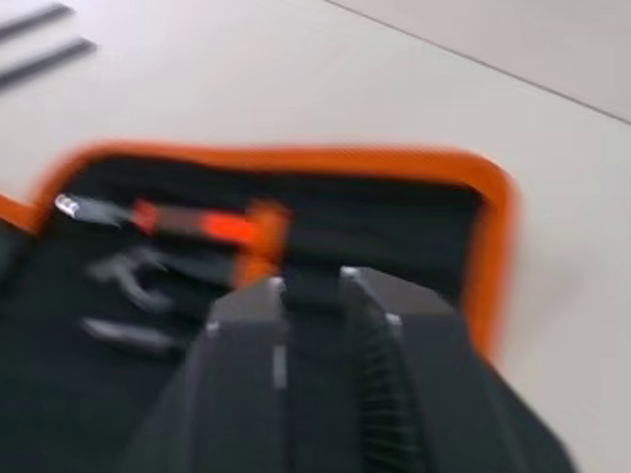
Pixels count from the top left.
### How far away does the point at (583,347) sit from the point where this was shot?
20.7 cm or so.

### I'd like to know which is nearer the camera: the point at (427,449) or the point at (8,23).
Should be the point at (427,449).

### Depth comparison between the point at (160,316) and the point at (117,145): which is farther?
I think the point at (117,145).

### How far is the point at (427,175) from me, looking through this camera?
Maybe 24.3 cm.

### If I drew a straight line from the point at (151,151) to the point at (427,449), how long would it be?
22.4 cm or so.

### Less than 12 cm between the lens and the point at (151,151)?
No.

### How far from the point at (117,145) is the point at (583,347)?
Just about 17.6 cm.

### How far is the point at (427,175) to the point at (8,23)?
Just about 26.4 cm.

